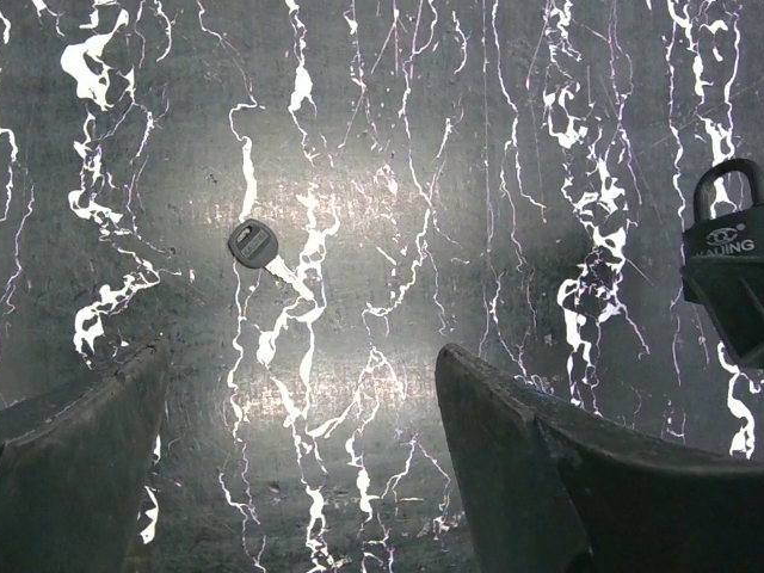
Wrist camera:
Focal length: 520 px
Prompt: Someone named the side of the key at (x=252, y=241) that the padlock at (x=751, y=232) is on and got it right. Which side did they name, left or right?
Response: right

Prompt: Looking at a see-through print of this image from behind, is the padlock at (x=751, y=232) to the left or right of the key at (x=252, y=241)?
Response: left

